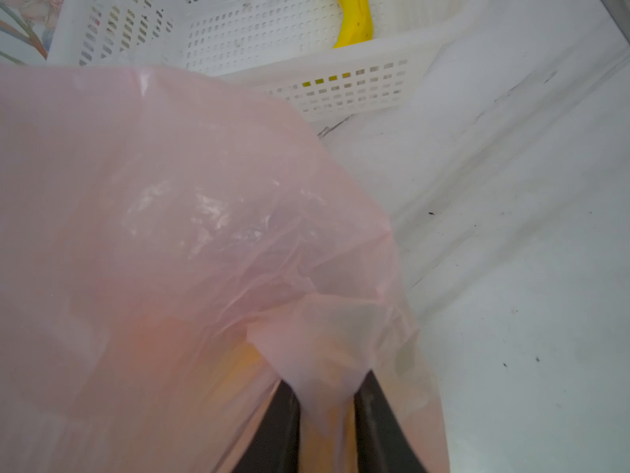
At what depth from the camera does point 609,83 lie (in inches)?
8.61

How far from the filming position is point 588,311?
0.189 metres

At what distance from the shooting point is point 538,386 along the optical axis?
188 millimetres

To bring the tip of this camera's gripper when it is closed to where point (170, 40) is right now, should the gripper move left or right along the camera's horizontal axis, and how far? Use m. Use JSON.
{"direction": "left", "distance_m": 0.186}

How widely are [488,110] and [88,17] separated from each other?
0.378m

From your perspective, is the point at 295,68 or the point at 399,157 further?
the point at 399,157

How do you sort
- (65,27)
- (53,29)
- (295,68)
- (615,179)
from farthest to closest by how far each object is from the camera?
(53,29) → (65,27) → (615,179) → (295,68)

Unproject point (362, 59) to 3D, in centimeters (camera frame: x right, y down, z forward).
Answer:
(3.2, -11.0, 17.1)

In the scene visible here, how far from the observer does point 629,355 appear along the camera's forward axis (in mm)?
179

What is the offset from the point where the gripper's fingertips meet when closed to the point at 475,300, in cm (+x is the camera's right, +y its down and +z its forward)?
(12.4, 0.0, 11.2)

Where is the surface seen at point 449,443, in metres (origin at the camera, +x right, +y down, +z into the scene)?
(0.099, 0.140, 0.193)

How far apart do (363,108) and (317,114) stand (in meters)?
0.045

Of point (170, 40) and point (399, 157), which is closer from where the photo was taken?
point (399, 157)

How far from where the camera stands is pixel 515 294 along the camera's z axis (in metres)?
0.202

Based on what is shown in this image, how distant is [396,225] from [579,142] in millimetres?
169

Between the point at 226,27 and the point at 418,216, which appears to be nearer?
the point at 418,216

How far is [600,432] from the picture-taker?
17.5cm

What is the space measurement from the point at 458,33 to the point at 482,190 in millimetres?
120

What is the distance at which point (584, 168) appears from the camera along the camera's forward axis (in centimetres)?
20.9

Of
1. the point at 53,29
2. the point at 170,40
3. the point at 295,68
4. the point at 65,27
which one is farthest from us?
the point at 53,29

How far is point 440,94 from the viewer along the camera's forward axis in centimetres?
25.2

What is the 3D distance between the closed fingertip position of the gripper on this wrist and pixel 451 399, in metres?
0.157

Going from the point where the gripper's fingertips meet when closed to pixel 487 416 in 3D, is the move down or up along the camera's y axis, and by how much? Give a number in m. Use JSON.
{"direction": "down", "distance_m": 0.075}

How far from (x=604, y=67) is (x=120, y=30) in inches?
18.45

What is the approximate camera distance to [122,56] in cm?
27.3

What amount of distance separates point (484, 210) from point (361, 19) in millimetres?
202

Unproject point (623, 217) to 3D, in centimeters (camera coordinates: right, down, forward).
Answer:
(24.3, -1.4, 19.6)
